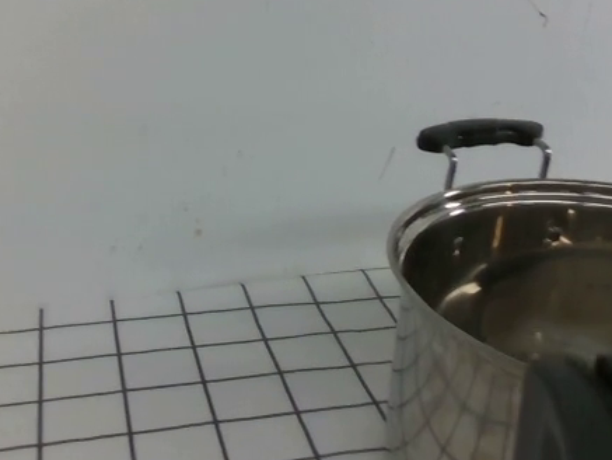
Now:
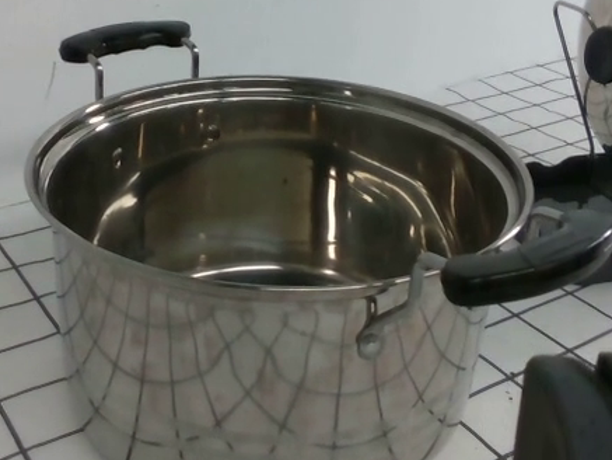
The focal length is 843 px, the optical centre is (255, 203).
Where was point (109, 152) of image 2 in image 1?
[452, 239]
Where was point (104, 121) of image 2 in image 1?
[459, 207]
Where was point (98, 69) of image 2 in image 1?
[453, 160]
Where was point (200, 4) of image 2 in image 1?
[546, 107]
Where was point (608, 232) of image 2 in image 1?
out of view
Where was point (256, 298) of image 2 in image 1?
out of view
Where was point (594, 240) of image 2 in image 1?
out of view
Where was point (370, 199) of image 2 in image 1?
out of view
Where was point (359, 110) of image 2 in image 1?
out of view
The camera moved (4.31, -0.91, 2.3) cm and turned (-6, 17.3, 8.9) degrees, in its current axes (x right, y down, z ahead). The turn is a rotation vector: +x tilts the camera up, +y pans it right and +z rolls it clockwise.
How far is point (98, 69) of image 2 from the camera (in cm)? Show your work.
In image 1: (453, 160)
Lens distortion: small
With the camera's turn undone = (453, 160) rotated by (6, -17.3, -8.9) degrees = (181, 62)
Parallax in x = 181 - 98 = 83 px
Pixels from centre = 181 - 255 = -74 px
Depth = (focal length · move right - pixels from centre · move ahead) / parallax = (843 · 4.31 - (-74) · 2.3) / 83 = (3633.33 - (-170.2)) / 83 = 3803.53 / 83 = 45.8 cm
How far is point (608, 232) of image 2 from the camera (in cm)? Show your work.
In image 1: out of view, so can't triangulate
Depth ≈ 28.3 cm
